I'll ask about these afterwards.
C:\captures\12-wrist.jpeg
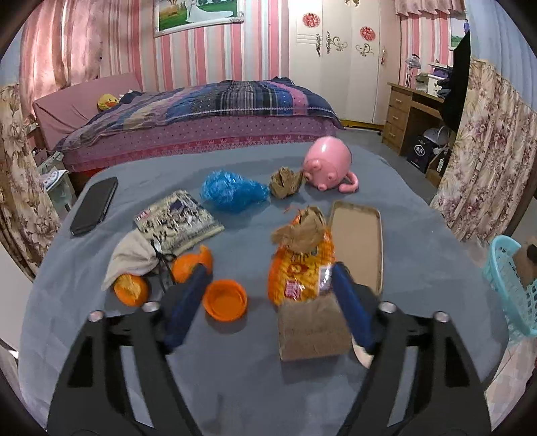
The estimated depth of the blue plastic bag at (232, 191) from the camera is 269 mm.
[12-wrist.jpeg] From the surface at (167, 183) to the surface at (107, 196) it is 132 mm.
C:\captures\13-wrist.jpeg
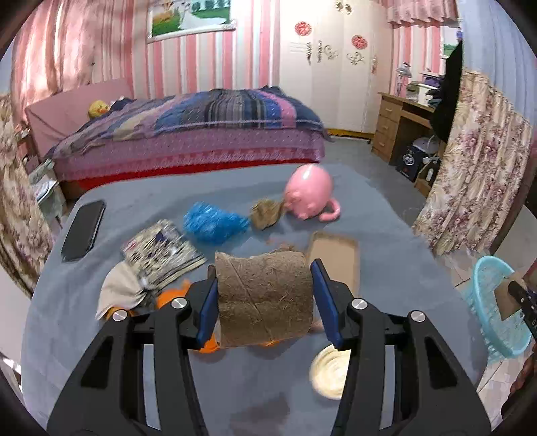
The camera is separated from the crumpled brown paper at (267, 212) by 312 mm.
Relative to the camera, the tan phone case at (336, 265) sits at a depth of 265 mm.
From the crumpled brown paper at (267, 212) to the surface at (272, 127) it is 927 mm.
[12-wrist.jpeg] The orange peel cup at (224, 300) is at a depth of 182 mm.
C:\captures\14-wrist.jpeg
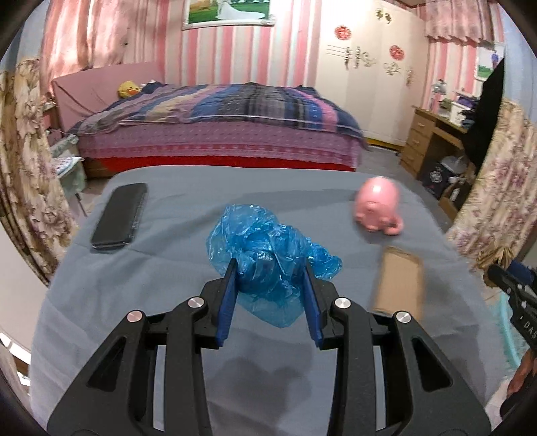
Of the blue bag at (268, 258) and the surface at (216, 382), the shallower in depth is the blue bag at (268, 258).
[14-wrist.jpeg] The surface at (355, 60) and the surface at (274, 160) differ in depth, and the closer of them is the surface at (274, 160).
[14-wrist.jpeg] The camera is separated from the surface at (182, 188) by 363 mm.
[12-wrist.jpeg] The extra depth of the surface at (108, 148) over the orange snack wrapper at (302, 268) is 841 mm.
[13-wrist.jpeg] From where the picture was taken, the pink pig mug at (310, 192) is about 319 mm away.
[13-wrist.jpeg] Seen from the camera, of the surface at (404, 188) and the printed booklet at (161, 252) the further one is the surface at (404, 188).
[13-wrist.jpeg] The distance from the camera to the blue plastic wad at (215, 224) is 276 mm.
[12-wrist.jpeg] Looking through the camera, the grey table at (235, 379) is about 128 mm away.
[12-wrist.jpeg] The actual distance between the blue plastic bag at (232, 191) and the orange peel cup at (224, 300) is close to 142 mm.
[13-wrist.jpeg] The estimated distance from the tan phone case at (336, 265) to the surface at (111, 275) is 305 mm.
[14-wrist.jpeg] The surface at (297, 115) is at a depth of 1055 mm.
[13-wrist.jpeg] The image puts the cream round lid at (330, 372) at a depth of 145 mm.
